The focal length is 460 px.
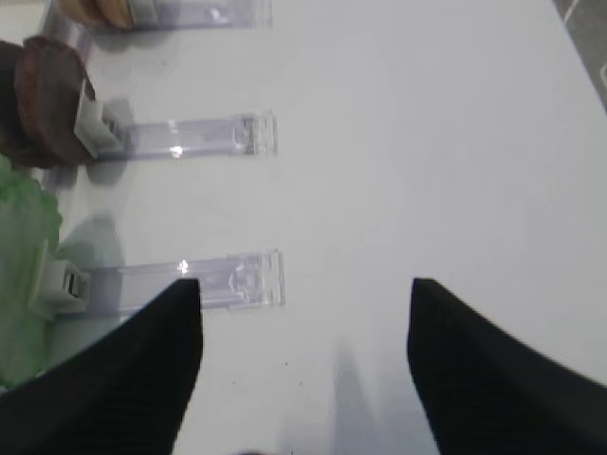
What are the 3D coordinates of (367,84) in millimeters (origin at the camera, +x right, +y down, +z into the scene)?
(53, -111, 402)

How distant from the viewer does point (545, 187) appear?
351 millimetres

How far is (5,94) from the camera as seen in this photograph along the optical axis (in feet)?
0.945

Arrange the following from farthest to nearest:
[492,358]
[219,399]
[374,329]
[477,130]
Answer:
[477,130]
[374,329]
[219,399]
[492,358]

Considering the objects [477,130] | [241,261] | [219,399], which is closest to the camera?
[219,399]

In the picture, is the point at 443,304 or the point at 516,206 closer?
the point at 443,304

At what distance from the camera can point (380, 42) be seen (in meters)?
0.427

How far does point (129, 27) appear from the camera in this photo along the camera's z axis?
41.0 centimetres

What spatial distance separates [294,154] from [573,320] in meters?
0.226

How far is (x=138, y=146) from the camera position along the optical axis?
1.212ft

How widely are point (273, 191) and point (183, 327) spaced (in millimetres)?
248

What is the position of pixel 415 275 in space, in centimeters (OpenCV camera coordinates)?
(7.5, 4.3, 31.8)

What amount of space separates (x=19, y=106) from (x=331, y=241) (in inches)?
8.46

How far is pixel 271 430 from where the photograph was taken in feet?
0.894

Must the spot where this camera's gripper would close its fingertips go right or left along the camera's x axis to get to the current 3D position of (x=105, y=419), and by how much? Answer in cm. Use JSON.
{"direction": "left", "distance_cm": 2.8}

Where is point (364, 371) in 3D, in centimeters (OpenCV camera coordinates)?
(3.6, 9.8, 28.8)

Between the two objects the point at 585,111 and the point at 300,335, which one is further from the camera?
the point at 585,111

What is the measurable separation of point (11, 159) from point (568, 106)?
1.402ft

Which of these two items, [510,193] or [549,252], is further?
[510,193]

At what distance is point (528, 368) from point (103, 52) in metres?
0.440

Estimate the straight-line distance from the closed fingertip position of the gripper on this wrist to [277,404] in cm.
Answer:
18.1

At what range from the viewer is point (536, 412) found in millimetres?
61

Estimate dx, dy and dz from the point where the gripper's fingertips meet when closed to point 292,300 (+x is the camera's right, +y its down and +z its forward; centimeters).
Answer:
(-0.9, 3.3, 18.7)

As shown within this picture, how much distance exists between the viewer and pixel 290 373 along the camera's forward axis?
287 mm

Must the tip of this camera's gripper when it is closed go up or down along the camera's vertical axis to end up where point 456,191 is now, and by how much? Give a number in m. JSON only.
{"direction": "up", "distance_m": 0.041}

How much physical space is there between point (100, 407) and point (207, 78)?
1.223ft

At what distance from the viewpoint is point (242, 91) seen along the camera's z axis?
398 mm
